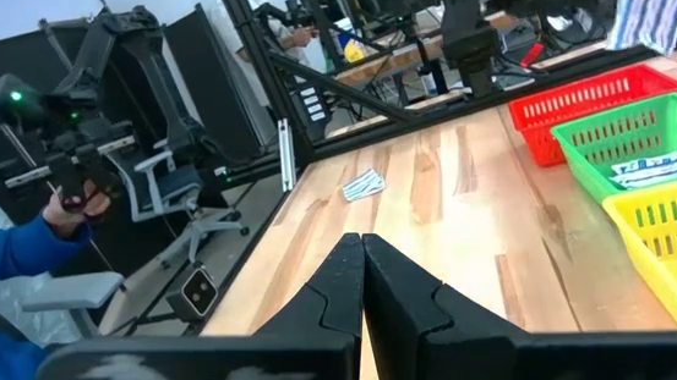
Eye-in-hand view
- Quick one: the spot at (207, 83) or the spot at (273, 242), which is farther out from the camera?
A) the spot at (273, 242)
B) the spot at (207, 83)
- B
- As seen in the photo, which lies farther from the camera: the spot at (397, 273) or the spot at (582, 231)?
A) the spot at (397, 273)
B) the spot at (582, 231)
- B
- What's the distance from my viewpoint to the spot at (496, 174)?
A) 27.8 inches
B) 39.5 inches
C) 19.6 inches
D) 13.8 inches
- C
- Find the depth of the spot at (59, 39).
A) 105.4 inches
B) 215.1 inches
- A
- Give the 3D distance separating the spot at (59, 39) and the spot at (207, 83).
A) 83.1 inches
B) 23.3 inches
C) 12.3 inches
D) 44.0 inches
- D
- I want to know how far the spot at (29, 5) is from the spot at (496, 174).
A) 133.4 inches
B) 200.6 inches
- A
